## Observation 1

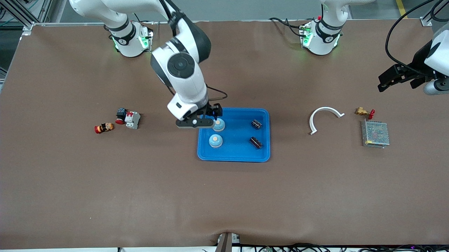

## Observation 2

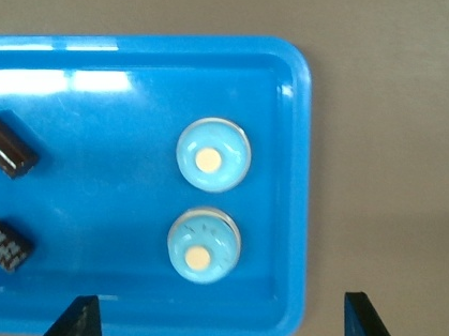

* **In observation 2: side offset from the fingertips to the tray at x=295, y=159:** Right 4.9 centimetres.
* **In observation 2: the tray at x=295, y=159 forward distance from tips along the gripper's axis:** 17.9 centimetres.
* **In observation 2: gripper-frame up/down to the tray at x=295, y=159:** Up 3.1 centimetres.
